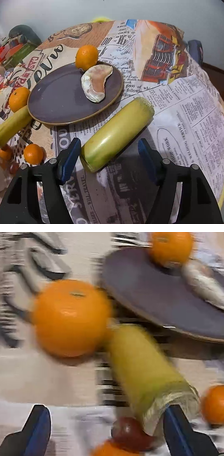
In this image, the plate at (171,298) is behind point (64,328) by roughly 9.6 cm.
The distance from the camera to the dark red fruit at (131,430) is 14.8 cm.
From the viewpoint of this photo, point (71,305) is 18.6 cm away.
